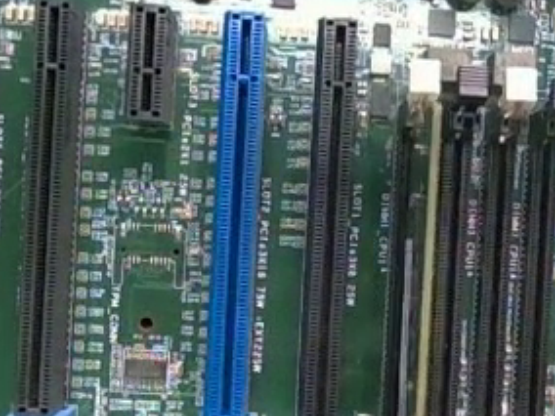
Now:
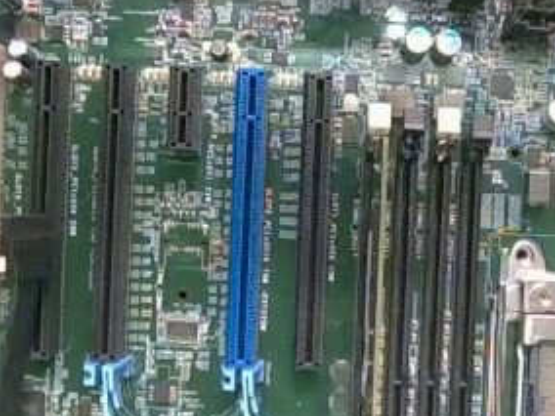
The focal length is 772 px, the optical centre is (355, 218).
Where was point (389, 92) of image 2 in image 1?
[434, 48]
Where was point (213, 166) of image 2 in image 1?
[191, 146]
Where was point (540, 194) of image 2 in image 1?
out of view
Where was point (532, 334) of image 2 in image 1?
out of view
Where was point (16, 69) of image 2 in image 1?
out of view
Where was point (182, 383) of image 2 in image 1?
out of view
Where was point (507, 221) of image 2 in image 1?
out of view
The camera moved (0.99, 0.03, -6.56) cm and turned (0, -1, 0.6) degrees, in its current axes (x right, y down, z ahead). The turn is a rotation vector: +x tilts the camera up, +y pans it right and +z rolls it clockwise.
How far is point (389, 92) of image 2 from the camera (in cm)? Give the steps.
In image 1: (434, 48)
Lens distortion: small
With the camera's turn undone = (434, 48) rotated by (0, 1, -0.6) degrees = (446, 47)
Shift in x = 446 − 389 = 57 px
Pixels from centre = 446 − 355 = 91 px
Depth = (focal length × move right − pixels from centre × move ahead) / shift = (772 × 0.99 − 91 × (-6.56)) / 57 = (764.28 − (-596.96)) / 57 = 1361.24 / 57 = 23.9 cm
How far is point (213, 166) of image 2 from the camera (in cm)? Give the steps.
In image 1: (191, 146)
Lens distortion: small
With the camera's turn undone = (191, 146) rotated by (0, 1, -0.6) degrees = (204, 148)
Shift in y = 148 − 166 = -18 px
Pixels from centre = 148 − 218 = -70 px
Depth = (focal length × move down − pixels from centre × move ahead) / shift = (772 × 0.03 − (-70) × (-6.56)) / (-18) = (23.16 − 459.2) / (-18) = -436.04 / (-18) = 24.2 cm
